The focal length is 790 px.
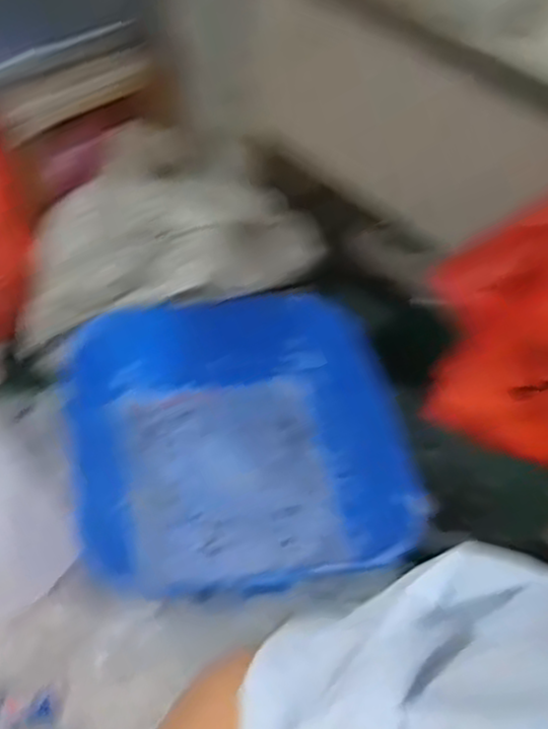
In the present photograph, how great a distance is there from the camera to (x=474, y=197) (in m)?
1.151

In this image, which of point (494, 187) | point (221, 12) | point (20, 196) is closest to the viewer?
point (494, 187)

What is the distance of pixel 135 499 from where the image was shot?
1.293 meters

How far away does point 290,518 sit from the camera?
1.291 meters

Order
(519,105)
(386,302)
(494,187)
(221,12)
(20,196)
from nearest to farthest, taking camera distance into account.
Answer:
(519,105) → (494,187) → (221,12) → (20,196) → (386,302)

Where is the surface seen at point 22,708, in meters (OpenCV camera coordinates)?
(-0.362, 0.495, 1.058)

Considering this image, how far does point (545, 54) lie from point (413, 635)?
848 mm

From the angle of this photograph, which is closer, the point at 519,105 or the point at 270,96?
the point at 519,105

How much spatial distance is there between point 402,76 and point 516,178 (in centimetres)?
21.4

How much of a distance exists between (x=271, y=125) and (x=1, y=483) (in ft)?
2.410

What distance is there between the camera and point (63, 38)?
127.5 centimetres

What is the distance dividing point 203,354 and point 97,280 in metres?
0.232

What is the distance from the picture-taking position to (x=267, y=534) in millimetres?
1273

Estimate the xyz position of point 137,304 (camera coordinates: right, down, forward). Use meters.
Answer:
(-0.252, -0.104, 1.439)

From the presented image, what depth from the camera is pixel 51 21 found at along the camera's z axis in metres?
1.250

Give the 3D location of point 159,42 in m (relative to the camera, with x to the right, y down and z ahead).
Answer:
(-0.187, -0.503, 1.309)

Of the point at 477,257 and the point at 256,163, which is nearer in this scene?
the point at 477,257

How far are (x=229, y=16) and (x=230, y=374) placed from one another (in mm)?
576

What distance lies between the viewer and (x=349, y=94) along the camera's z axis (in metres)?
1.233

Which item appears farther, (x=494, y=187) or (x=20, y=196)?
(x=20, y=196)

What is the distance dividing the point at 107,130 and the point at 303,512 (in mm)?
753

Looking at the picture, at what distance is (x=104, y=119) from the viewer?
141.6cm

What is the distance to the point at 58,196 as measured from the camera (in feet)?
4.795
